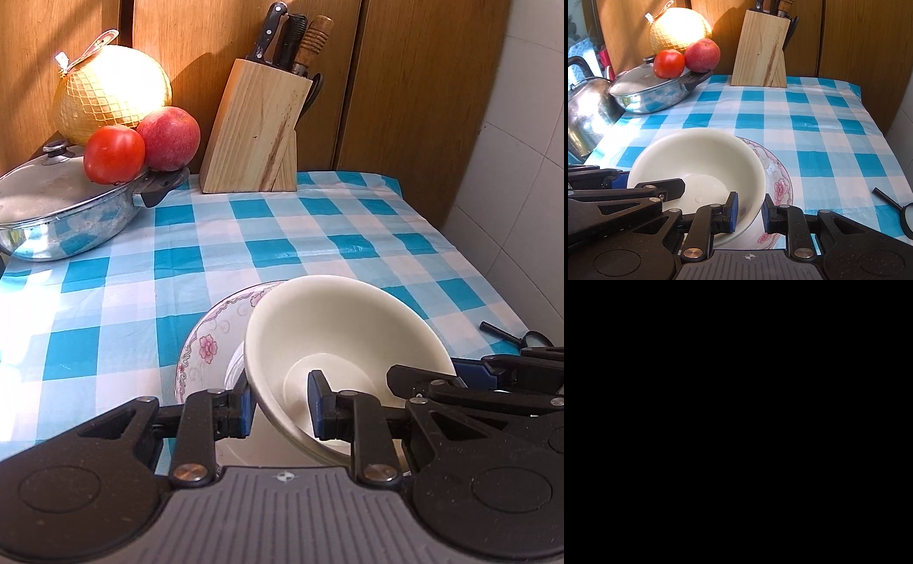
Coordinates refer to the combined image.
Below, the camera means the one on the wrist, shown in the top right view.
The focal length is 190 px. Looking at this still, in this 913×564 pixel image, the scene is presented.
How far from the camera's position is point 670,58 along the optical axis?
13.36 inches

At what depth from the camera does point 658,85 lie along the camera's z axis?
1.191ft

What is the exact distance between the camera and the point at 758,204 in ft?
0.390

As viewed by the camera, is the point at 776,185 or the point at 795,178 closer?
the point at 776,185

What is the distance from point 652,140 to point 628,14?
1.611 feet

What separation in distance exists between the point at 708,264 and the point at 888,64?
2.297 feet

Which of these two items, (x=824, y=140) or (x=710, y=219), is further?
(x=824, y=140)

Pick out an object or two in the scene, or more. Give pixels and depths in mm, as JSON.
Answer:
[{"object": "knife block", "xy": [759, 52], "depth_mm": 444}, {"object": "floral plate", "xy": [779, 182], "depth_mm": 208}, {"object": "pan lid", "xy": [642, 78], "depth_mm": 380}]

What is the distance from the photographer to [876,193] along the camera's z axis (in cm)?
22.3

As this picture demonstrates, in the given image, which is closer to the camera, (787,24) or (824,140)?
(824,140)

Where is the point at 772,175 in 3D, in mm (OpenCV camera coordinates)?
(38, 43, 220)

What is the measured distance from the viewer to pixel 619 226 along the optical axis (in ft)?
0.213

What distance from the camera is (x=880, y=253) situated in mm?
43

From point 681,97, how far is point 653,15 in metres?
0.328

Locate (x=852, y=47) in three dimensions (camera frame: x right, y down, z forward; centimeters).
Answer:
(33.2, -29.0, 44.3)

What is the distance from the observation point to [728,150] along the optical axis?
0.534ft

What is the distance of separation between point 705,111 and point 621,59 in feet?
1.579

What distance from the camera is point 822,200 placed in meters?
0.232
